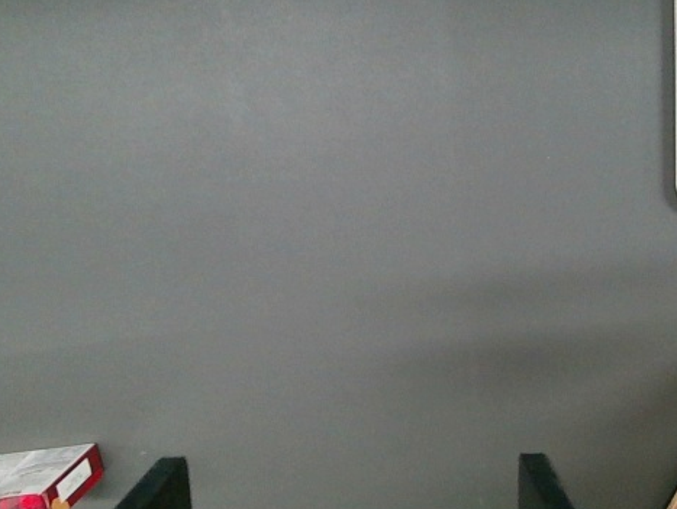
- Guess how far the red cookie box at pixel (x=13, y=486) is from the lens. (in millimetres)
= 585
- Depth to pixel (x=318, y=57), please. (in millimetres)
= 551
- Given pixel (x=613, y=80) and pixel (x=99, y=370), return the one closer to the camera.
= pixel (x=613, y=80)
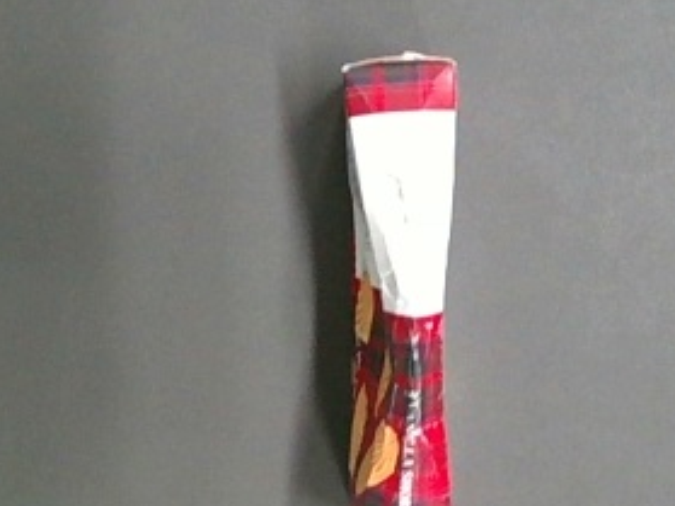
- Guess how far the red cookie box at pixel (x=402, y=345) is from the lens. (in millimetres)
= 341
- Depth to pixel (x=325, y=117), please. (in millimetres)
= 444
